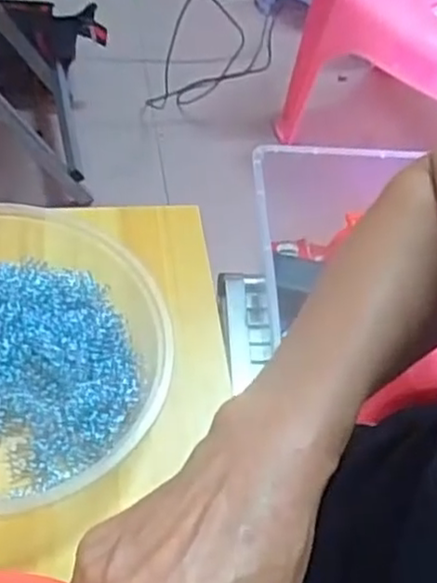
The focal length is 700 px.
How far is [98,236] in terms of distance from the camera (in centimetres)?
40.6

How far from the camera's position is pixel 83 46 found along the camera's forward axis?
1331 millimetres

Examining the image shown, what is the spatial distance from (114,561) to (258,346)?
1.854 ft

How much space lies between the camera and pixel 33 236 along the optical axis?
0.415 metres

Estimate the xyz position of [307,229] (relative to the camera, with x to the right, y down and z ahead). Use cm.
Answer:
(10.7, -7.5, 87.0)

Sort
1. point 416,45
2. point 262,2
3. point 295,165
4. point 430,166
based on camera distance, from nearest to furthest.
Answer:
1. point 430,166
2. point 295,165
3. point 416,45
4. point 262,2

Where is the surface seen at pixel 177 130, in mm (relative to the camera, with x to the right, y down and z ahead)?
(-78, -293, 1300)

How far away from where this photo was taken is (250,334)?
2.690ft

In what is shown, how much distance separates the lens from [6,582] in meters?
0.299

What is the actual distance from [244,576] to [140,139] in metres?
1.112

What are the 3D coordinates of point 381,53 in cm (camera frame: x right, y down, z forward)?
(22.5, -33.0, 102.3)

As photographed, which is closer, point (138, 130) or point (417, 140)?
point (138, 130)

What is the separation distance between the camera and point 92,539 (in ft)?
0.877

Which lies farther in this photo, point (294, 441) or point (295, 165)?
point (295, 165)

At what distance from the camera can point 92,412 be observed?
0.370 m

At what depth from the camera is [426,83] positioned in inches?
40.15

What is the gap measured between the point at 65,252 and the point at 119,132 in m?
0.888

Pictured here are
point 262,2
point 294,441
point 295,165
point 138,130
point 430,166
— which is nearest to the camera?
point 294,441

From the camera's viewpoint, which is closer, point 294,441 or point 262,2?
point 294,441

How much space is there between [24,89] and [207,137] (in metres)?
0.344

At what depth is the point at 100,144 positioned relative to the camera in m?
1.242

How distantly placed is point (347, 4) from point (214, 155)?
1.275 feet

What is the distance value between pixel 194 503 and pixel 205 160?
1.106 metres
